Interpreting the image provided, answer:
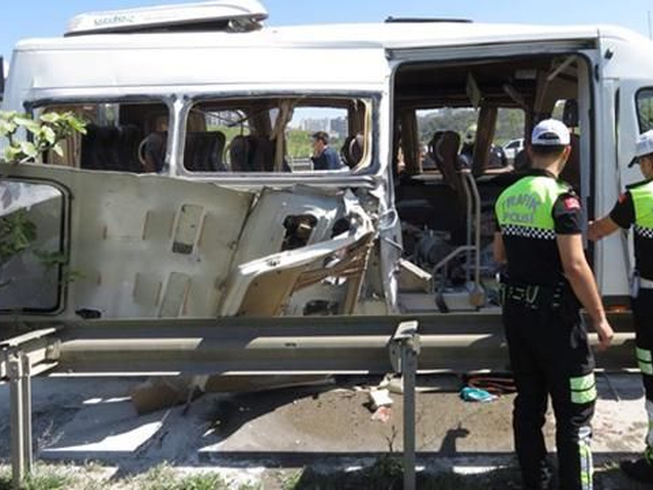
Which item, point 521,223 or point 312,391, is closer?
point 521,223

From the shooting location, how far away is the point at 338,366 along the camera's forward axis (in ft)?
13.4

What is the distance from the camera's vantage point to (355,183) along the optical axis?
530cm

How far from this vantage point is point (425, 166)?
883cm

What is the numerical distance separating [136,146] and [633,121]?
357 cm

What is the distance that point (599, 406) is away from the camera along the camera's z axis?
495cm

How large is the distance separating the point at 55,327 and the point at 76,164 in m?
1.72

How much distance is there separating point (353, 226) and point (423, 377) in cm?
135

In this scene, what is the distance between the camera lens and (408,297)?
5866 millimetres

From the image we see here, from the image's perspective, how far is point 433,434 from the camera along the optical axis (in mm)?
4560

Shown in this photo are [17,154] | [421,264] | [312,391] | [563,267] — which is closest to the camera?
[563,267]

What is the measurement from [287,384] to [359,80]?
6.95 ft

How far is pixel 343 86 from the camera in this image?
5.30 meters

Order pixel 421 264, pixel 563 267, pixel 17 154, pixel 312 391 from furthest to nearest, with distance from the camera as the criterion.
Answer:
pixel 421 264
pixel 312 391
pixel 17 154
pixel 563 267

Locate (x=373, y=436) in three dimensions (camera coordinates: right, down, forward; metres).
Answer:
(0.28, 1.13, 4.59)

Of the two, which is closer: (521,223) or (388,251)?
(521,223)

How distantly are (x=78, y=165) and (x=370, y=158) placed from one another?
2.12 meters

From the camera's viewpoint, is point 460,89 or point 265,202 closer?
point 265,202

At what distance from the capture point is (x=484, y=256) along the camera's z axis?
6770 millimetres

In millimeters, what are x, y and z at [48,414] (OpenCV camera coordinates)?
(-1831, 1116, 5199)

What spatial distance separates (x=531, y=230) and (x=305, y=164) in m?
3.18

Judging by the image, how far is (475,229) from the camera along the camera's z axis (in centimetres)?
636

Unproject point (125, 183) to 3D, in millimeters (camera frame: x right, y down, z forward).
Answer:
(-1183, -366, 4641)
